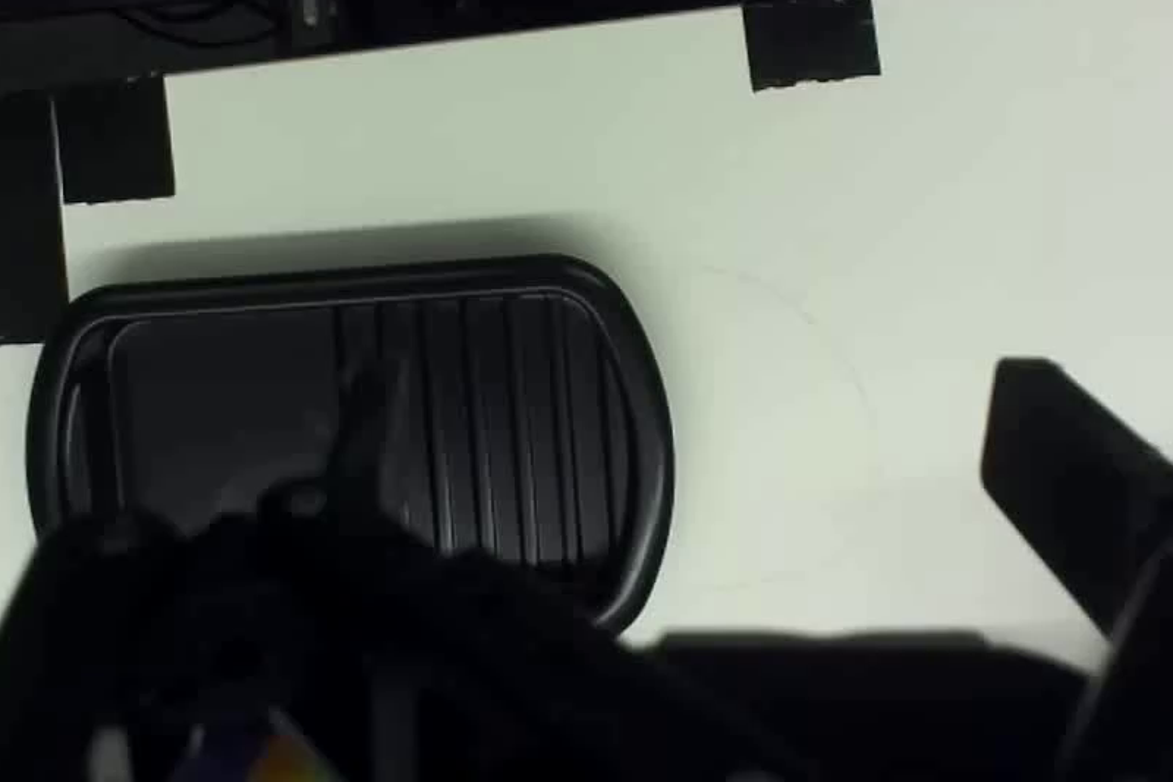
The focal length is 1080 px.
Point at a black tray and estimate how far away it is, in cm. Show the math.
Position in the image: (195, 373)
Endpoints: (44, 351), (672, 457)
Apparent size = √((672 - 44)² + (457 - 351)²) = 637 px
Actual size ≈ 25.8 cm
Distance = focal length · actual size / apparent size = 1080 · 25.8 / 637 = 43.7 cm
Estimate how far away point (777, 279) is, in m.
0.43
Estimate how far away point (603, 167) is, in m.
0.44
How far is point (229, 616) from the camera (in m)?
0.11
